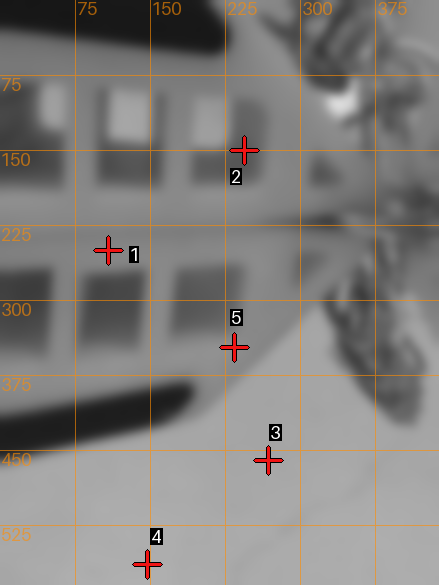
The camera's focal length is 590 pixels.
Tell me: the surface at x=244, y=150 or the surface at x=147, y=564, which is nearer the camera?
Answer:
The surface at x=244, y=150.
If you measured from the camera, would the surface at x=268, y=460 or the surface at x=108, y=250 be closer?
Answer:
The surface at x=108, y=250.
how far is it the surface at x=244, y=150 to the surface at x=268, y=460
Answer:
Around 26.0 cm.
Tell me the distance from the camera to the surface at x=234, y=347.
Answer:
Around 7.8 cm.
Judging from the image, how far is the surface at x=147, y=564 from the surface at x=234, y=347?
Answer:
Around 33.1 cm.
